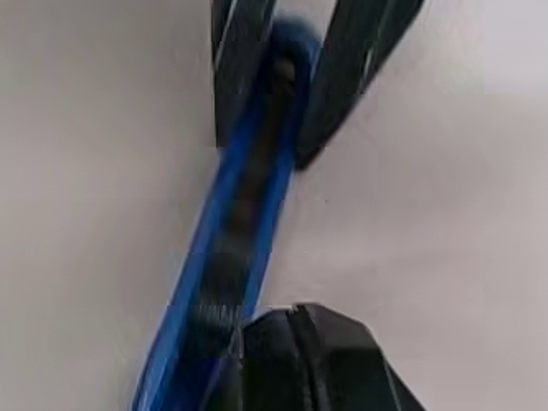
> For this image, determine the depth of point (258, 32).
Its depth is about 125mm.
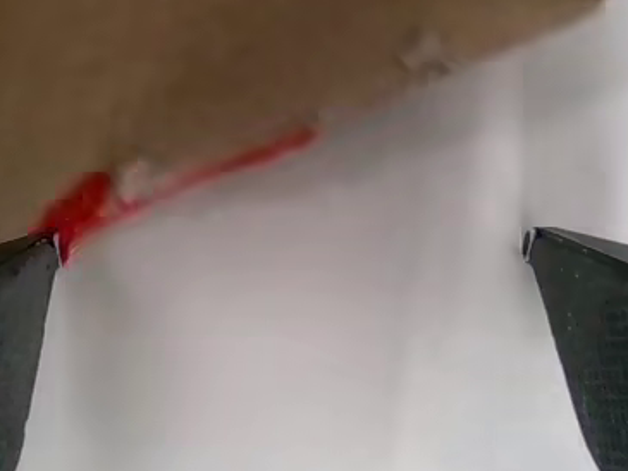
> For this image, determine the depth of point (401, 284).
Its depth is about 114mm.
